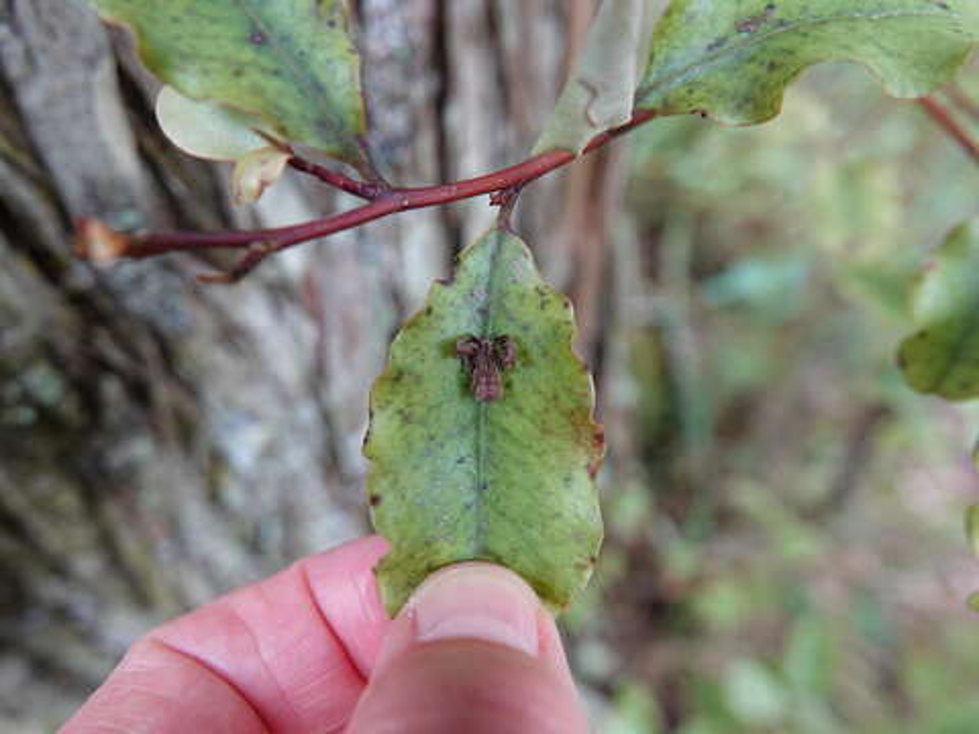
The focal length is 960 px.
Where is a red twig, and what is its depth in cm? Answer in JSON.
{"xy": [333, 223], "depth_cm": 12.7}
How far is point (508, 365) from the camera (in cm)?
13.7
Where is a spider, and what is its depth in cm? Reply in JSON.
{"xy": [486, 363], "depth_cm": 13.5}
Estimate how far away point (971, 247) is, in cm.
16.1
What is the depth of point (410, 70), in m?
0.21
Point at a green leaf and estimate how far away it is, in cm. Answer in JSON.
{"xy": [486, 443], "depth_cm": 13.9}
